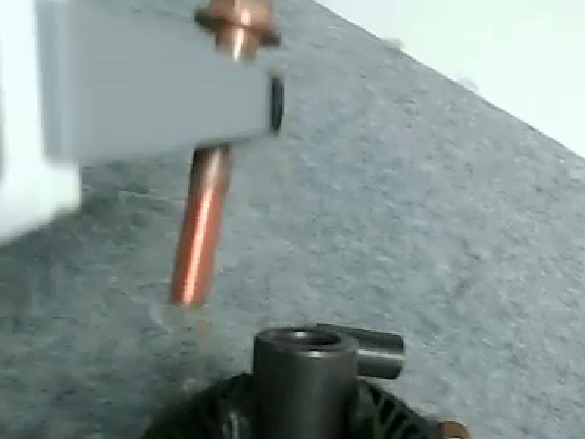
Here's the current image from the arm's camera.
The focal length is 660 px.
[request] If you stretched a string from point (288, 150) straight to point (440, 292), how long would it be? (Unit: cm) No need to be exact. Just the number.
[reply] 11
[request] Distance to point (471, 8) exceeds distance to point (6, 137) by how much? (Unit: cm) No need to be exact. Just the number.
[reply] 35
[request] How far away from the viewer does point (288, 150) sit? (Unit: cm) No need to be exact. Just the number.
[reply] 36
[request] Tell me the distance between the camera and point (440, 292). (Unit: cm) No need to be exact. Just the number.
[reply] 30
